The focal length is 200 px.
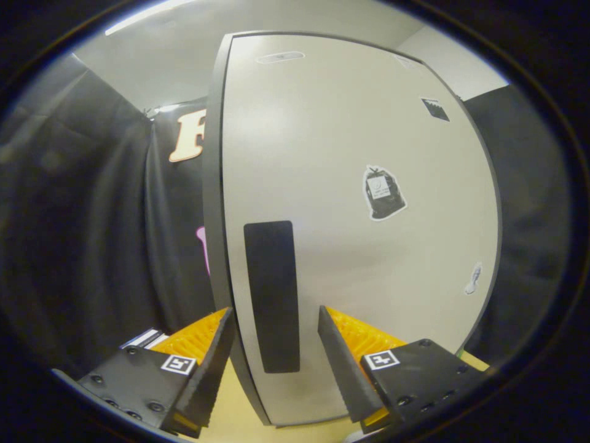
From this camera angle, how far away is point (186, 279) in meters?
0.63

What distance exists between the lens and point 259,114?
0.14 meters

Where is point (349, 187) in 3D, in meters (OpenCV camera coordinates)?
(0.041, -0.029, 0.145)

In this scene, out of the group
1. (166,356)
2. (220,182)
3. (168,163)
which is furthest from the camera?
(168,163)

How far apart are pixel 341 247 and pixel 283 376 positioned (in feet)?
0.49

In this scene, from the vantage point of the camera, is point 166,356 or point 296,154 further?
point 296,154

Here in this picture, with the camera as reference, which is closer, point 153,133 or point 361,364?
point 361,364

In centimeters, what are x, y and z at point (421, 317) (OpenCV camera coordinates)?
(12.7, 10.4, 14.6)

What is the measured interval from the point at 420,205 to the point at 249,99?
0.18 meters

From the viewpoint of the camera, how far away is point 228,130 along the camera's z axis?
0.450 ft

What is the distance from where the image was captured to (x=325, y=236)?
14.1 centimetres

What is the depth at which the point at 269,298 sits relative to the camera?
0.436ft

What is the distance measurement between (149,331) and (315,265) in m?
0.52

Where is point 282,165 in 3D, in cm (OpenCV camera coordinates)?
(-0.9, -4.6, 14.0)

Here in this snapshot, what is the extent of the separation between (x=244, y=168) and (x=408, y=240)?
0.14 metres

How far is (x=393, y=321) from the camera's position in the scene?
0.14m

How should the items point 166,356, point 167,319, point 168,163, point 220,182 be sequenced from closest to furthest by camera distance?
point 166,356
point 220,182
point 167,319
point 168,163

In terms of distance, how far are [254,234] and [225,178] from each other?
0.168 ft

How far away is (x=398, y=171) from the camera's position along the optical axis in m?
0.15

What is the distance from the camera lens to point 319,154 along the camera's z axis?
0.471 feet

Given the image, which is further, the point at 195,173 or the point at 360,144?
the point at 195,173

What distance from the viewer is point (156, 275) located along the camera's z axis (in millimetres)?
601

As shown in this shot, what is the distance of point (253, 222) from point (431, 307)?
0.625 ft
